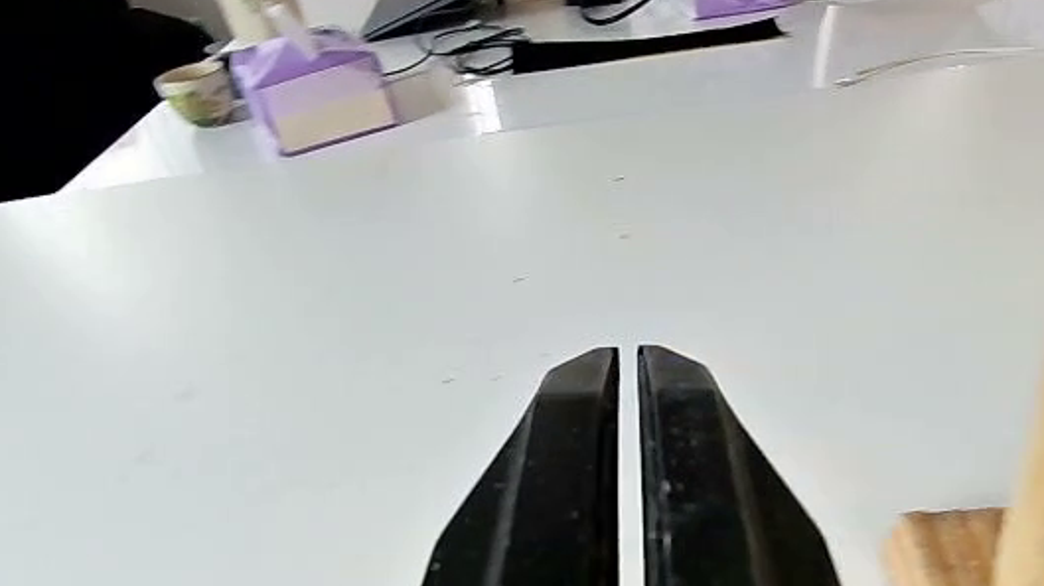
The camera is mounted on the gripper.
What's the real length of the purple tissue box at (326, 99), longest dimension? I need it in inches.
It's 4.1 inches long.

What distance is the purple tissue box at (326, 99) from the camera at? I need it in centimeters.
Its depth is about 47.8 centimeters.

